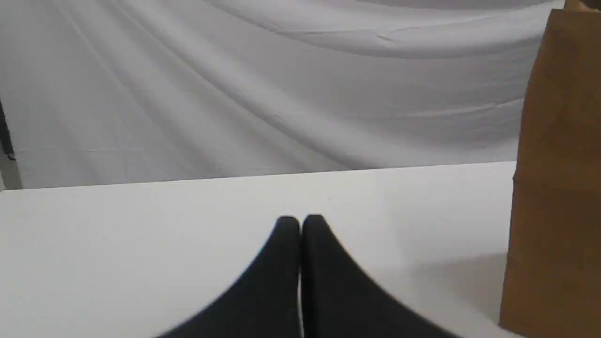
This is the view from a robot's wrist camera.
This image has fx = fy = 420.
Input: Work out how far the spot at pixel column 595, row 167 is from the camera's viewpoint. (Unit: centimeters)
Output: 29.1
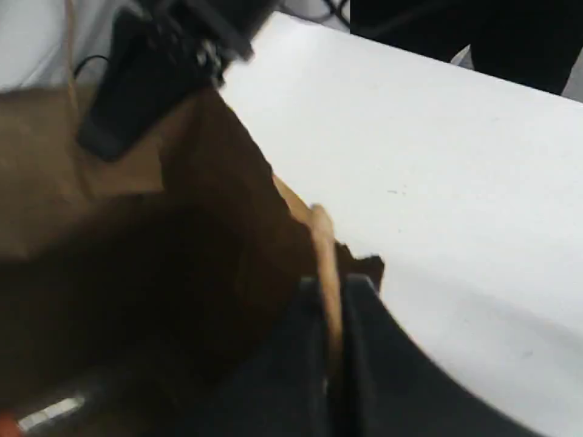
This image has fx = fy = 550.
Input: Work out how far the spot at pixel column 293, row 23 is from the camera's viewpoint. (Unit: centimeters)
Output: 85.1
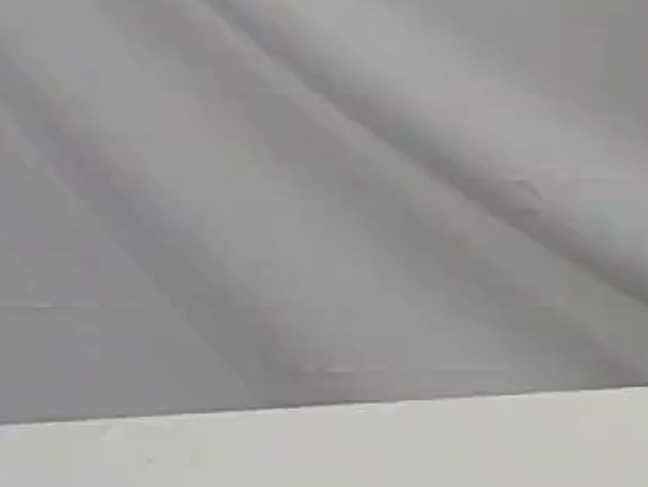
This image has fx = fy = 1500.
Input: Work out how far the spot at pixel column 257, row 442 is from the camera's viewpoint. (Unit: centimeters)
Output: 71.5
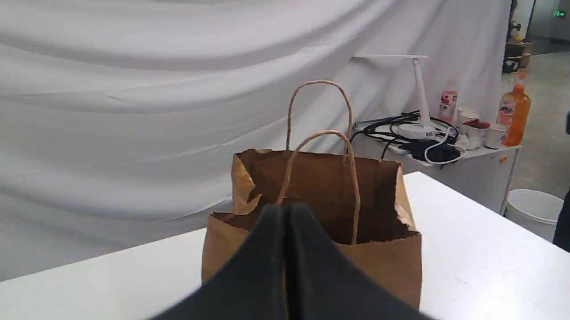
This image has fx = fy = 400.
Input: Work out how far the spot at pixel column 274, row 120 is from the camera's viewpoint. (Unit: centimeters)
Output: 148.3
